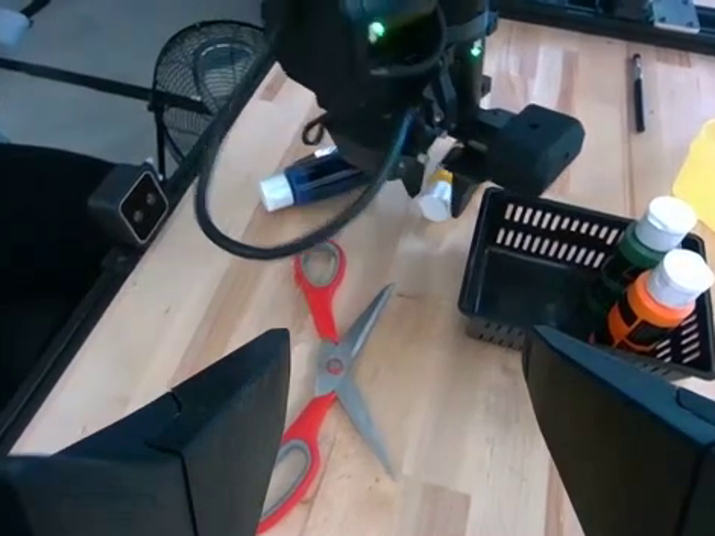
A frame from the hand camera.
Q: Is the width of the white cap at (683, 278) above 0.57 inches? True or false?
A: true
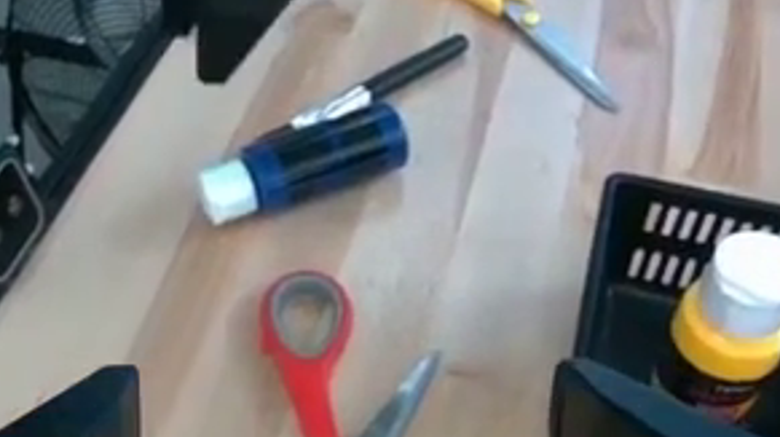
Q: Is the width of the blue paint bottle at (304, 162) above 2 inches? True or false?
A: false
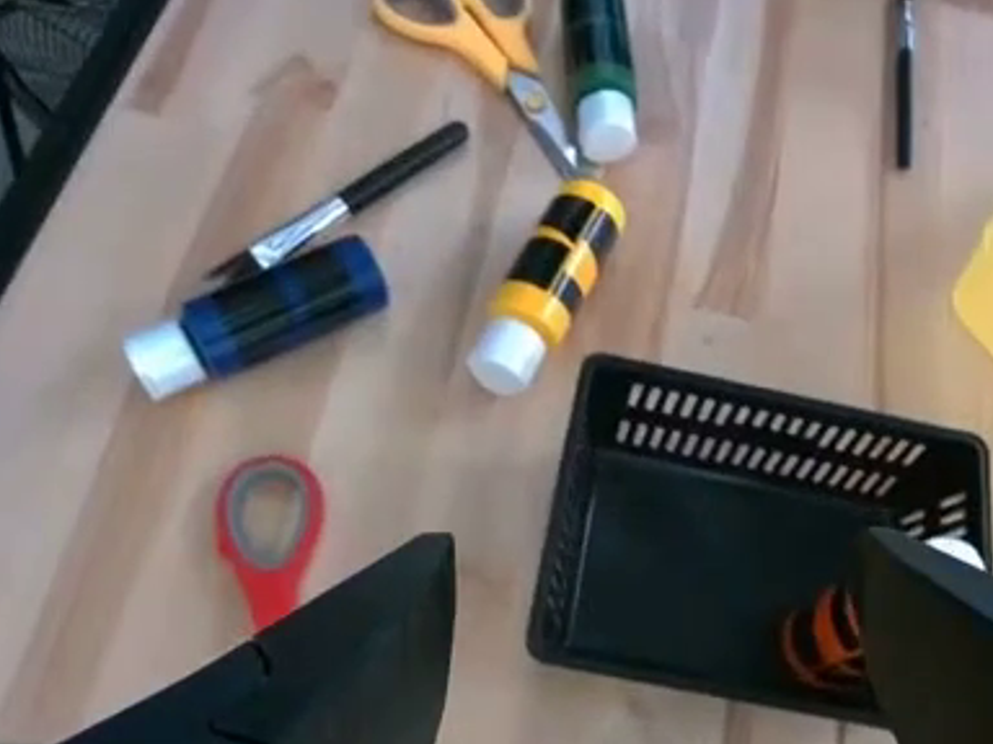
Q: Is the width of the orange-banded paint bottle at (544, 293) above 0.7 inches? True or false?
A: true
